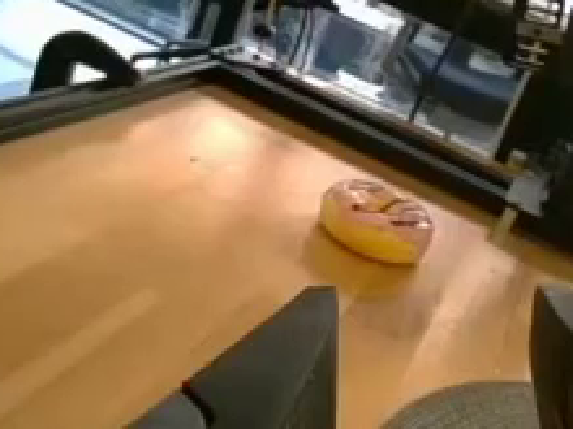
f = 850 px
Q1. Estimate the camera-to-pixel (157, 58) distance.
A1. 79 cm.

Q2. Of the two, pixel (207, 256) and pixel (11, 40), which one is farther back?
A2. Pixel (11, 40).

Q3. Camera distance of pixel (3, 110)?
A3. 58 cm.

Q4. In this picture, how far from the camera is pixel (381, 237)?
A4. 58 cm.

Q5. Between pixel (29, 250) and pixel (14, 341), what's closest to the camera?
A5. Pixel (14, 341).

